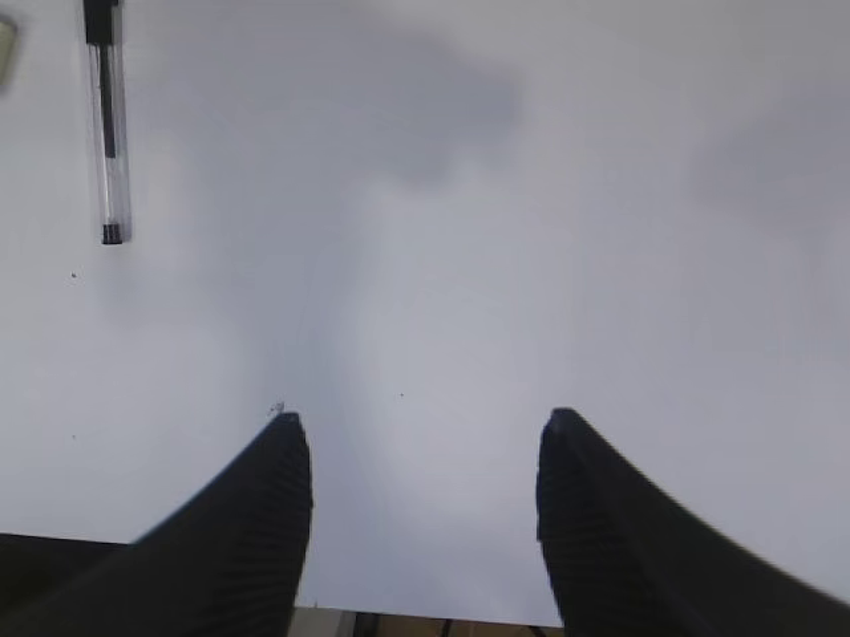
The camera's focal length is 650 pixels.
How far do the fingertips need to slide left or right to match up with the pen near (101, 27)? left by 0.127 m
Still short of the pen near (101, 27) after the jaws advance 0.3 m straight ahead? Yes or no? no
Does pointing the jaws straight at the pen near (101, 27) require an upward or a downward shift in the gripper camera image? up
